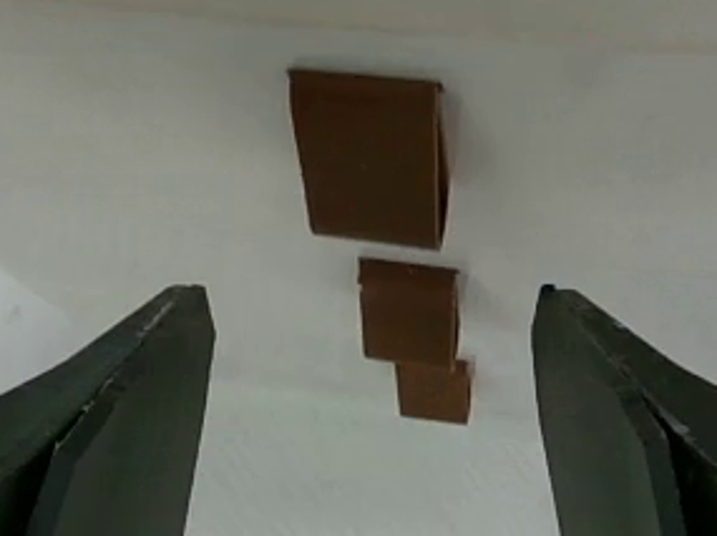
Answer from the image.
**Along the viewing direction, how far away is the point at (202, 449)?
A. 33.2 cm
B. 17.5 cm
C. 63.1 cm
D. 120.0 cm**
A

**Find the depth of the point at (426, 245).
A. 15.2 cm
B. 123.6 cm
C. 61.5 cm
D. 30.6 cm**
A

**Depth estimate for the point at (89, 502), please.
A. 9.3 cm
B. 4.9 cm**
A

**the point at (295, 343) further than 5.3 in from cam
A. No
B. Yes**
B

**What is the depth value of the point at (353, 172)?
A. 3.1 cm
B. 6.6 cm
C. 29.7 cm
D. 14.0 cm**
D

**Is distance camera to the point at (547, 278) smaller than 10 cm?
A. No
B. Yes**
A

